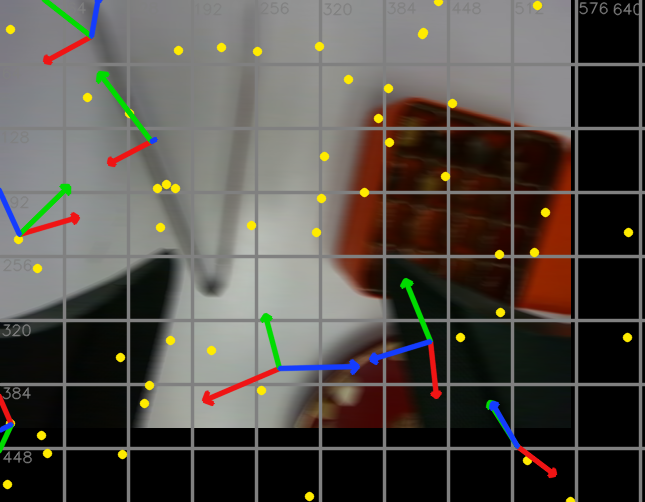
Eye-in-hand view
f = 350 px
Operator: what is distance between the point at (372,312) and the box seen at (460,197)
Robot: Approx. 15.5 centimetres.
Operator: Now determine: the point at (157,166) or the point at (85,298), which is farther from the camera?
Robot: The point at (157,166).
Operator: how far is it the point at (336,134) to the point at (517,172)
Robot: Approx. 18.7 centimetres.
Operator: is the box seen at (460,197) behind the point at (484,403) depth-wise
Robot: Yes.
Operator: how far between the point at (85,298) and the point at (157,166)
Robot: Approx. 24.9 centimetres.
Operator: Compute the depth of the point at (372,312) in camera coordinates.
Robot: Approx. 39.0 centimetres.
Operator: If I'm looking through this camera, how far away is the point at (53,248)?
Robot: Approx. 32.2 centimetres.
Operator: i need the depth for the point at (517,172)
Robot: Approx. 34.9 centimetres.
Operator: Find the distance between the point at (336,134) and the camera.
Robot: Approx. 34.6 centimetres.
